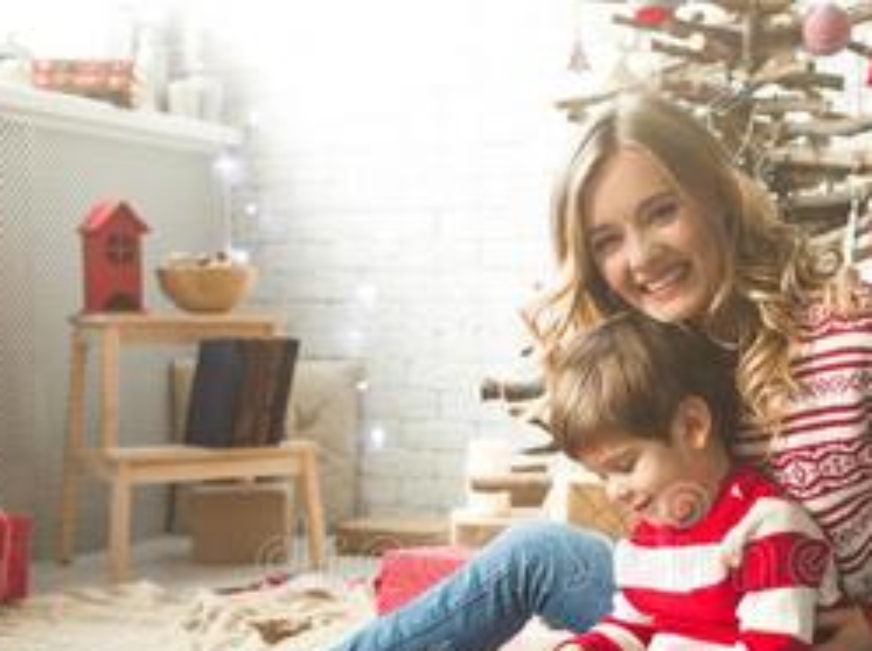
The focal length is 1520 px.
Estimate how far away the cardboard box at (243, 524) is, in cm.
370.1
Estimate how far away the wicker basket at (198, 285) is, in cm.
360.9
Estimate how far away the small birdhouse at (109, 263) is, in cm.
351.8
